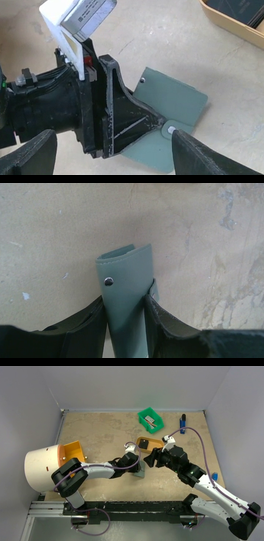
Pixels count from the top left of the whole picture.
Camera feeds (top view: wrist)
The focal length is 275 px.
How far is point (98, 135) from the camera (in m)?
0.252
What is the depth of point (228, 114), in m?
0.312
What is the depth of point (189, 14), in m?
0.355
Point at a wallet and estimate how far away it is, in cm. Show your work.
Position in the image: (175, 103)
Opposite edges: (139, 162), (178, 81)
Apparent size = sqrt((178 - 139)^2 + (162 - 81)^2) = 90 px
True size: about 10.7 cm
Depth = focal length * true size / apparent size = 275 * 10.7 / 90 = 32.7 cm
